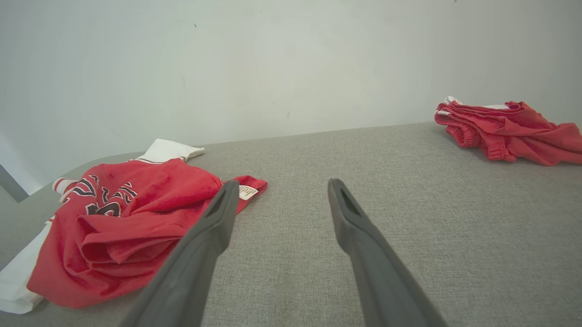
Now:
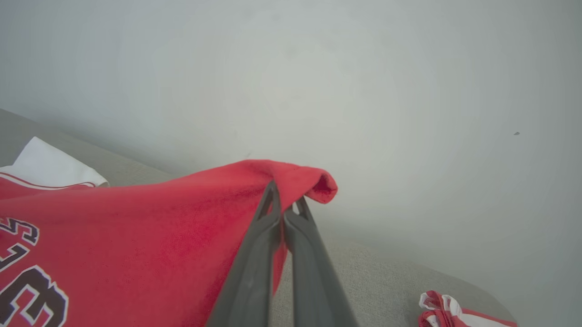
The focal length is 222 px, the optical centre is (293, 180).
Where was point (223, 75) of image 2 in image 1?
[248, 67]
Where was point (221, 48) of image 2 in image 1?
[242, 51]
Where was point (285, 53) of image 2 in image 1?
[281, 35]
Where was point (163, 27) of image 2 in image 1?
[203, 55]
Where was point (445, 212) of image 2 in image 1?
[434, 93]
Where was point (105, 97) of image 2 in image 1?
[176, 121]
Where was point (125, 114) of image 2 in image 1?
[191, 128]
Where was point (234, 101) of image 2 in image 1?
[259, 82]
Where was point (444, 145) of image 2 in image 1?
[405, 44]
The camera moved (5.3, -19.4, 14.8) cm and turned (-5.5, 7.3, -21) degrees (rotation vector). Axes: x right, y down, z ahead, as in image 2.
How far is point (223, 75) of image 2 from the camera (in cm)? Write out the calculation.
Same point in image 1: (248, 67)
Lens distortion: small
Without the rotation = (248, 67) rotated by (5.5, -7.3, 21) degrees = (267, 21)
Shift in y = 21 - 75 = -54 px
Pixels from centre = 21 - 180 = -159 px
Depth = (focal length * move down - pixels from centre * move ahead) / shift = (222 * (-19.4) - (-159) * 14.8) / (-54) = (-4306.8 - (-2353.2)) / (-54) = -1953.6 / (-54) = 36.2 cm
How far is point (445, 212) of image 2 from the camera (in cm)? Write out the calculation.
Same point in image 1: (434, 93)
Lens distortion: small
Without the rotation = (434, 93) rotated by (5.5, -7.3, 21) degrees = (425, 125)
Shift in y = 125 - 212 = -87 px
Pixels from centre = 125 - 180 = -55 px
Depth = (focal length * move down - pixels from centre * move ahead) / shift = (222 * (-19.4) - (-55) * 14.8) / (-87) = (-4306.8 - (-814)) / (-87) = -3492.8 / (-87) = 40.1 cm
